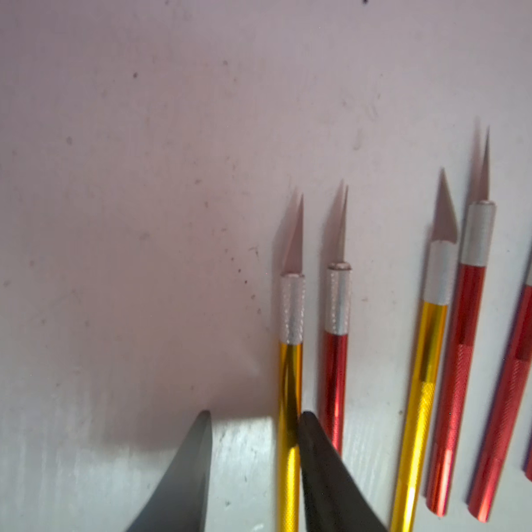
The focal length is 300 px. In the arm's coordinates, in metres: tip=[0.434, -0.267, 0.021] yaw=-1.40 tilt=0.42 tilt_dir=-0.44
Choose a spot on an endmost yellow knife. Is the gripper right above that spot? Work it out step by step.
Endmost yellow knife: at (288, 392)
Going straight down, the gripper lands at: (250, 420)
Error right in the picture: about 0.013 m
Error up in the picture: about 0.010 m
Picture right, in the arm's axes = (cos(yaw), sin(yaw)) = (cos(-1.40), sin(-1.40)) = (0.170, -0.985)
Picture up, in the arm's axes = (-sin(yaw), cos(yaw)) = (0.985, 0.170)
Move = error right * picture right + error up * picture up = 0.013 * (0.170, -0.985) + 0.010 * (0.985, 0.170) = (0.012, -0.011) m
Target = tip + move = (0.434, -0.267) + (0.012, -0.011) = (0.446, -0.278) m
Distance to move = sqrt(0.012^2 + (-0.011)^2) = 0.016 m
Lined up (within 0.02 m)? 0.016 < 0.02, so yes
